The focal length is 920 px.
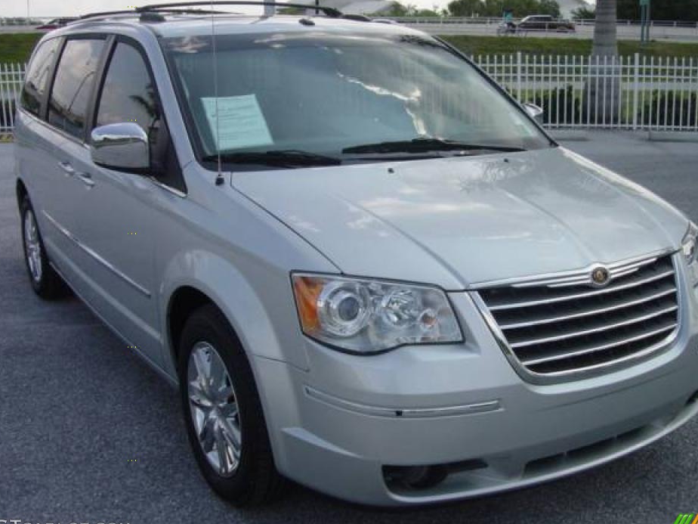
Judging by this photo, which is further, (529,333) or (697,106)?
(697,106)

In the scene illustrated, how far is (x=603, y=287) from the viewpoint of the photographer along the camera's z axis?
3.06 meters

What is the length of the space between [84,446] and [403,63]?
2356mm

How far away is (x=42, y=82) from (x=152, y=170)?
2521 millimetres

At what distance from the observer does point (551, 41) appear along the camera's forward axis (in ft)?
137

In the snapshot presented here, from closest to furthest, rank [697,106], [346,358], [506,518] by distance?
[346,358]
[506,518]
[697,106]

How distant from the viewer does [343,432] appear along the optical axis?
2.82 meters

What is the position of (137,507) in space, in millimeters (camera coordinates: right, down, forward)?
(-793, 923, 3479)

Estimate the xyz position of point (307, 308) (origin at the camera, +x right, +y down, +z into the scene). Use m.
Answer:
(-0.13, 0.15, 2.90)

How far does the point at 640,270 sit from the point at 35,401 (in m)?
2.99

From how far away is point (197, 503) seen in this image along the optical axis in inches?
138

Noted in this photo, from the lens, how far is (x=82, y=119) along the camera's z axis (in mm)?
4895

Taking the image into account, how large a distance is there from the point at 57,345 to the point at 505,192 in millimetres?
3072

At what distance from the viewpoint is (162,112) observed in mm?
3911

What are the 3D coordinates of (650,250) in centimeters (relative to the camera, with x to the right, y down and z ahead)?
(108, -4, 327)

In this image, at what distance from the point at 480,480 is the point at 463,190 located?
1.16 m

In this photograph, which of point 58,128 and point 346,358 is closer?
point 346,358

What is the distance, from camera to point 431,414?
2752 millimetres

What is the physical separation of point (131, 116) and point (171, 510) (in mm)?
1822

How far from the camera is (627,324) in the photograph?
10.2ft

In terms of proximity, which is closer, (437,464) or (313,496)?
(437,464)

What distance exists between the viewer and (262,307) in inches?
120

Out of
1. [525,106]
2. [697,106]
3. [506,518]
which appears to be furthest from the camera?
[697,106]
